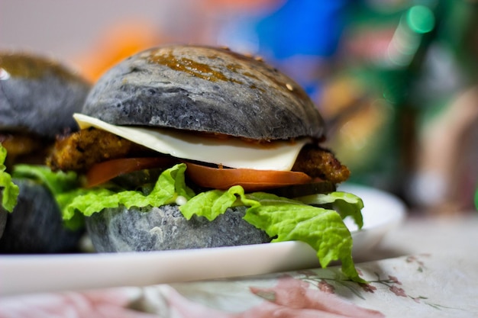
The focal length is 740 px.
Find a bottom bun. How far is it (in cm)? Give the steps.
Pixel: (167, 229)
Endpoints: (86, 228), (266, 234)
Size in pixels = √((266 - 86)² + (234 - 228)²) = 180 px
True size ≈ 7.2 cm
Depth = focal length · true size / size in pixels = 740 · 7.2 / 180 = 29.6 cm
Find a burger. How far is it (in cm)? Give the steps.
Pixel: (203, 157)
Endpoints: (59, 139), (359, 198)
Size in pixels = √((359 - 59)² + (198 - 139)²) = 306 px
True size ≈ 12.6 cm
Depth = focal length · true size / size in pixels = 740 · 12.6 / 306 = 30.5 cm
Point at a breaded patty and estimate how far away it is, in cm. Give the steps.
Pixel: (120, 146)
Endpoints: (56, 149), (349, 171)
Size in pixels = √((349 - 56)² + (171 - 149)²) = 294 px
True size ≈ 12.8 cm
Depth = focal length · true size / size in pixels = 740 · 12.8 / 294 = 32.2 cm
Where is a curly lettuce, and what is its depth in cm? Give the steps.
Pixel: (256, 213)
Endpoints: (50, 184), (361, 225)
Size in pixels = √((361 - 50)² + (225 - 184)²) = 314 px
True size ≈ 12.4 cm
Depth = focal length · true size / size in pixels = 740 · 12.4 / 314 = 29.2 cm
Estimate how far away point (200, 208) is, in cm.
28.9
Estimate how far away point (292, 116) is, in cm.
31.1
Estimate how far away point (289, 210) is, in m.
0.296
